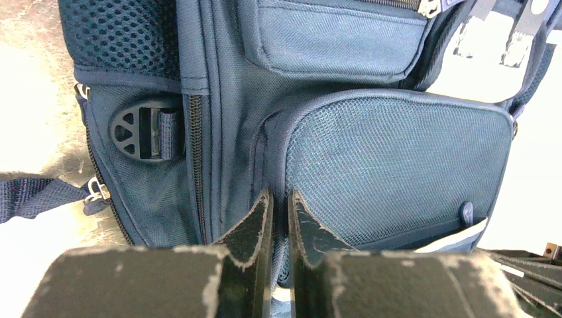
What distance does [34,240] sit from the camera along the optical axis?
0.163 meters

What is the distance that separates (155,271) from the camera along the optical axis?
0.032 metres

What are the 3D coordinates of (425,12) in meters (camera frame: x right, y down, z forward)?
(0.077, -0.081, 0.156)

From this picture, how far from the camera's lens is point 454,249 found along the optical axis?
23.5 centimetres

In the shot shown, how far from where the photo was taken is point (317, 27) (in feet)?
0.428

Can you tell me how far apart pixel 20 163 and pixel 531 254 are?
1.457 feet

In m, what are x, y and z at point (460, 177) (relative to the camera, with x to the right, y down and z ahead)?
(0.139, 0.014, 0.226)

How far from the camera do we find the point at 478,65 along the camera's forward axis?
0.195 metres

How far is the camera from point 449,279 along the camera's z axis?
3.2 cm

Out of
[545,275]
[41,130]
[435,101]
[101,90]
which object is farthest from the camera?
[545,275]

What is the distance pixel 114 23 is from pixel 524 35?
25.7cm

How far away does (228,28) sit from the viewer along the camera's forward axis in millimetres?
120

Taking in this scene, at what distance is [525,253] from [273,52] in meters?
0.355

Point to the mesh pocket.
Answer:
(391, 165)

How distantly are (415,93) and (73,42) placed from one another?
174mm

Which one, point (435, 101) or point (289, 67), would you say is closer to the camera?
point (289, 67)

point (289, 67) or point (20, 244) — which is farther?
point (20, 244)

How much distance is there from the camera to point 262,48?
0.122m
